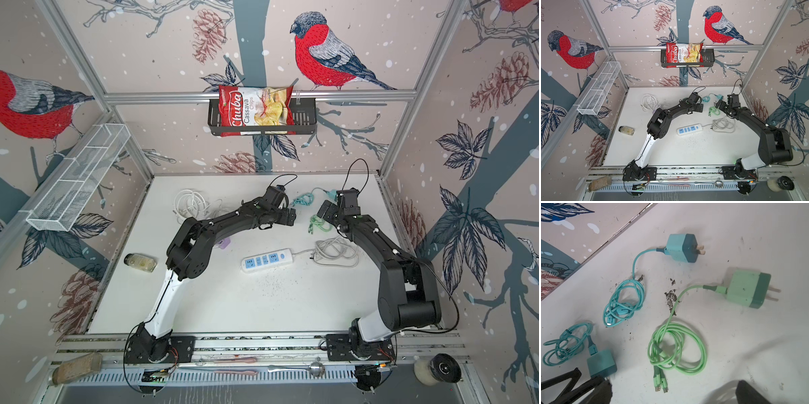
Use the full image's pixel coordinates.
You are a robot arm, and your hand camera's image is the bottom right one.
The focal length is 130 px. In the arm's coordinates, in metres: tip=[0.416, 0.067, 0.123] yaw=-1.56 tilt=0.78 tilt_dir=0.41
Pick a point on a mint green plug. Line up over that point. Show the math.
Mint green plug: at (749, 291)
Spot straight below the gripper: (700, 368)
Error right in the picture: about 0.072 m
Error up in the picture: about 0.094 m
Picture right, in the arm's axes = (cos(yaw), sin(yaw)) = (cos(-1.56), sin(-1.56)) = (0.011, -1.000)
Picture up, in the arm's axes = (-sin(yaw), cos(yaw)) = (1.000, 0.011)
Move = error right * picture right + error up * picture up = 0.072 * (0.011, -1.000) + 0.094 * (1.000, 0.011) = (0.095, -0.071) m
New position = tip + move = (0.416, 0.067) + (0.095, -0.071) = (0.511, -0.004) m
Distance to move = sqrt(0.095^2 + (-0.071)^2) = 0.119 m
Lined up before the move (within 0.02 m)? 0.119 >= 0.02, so no
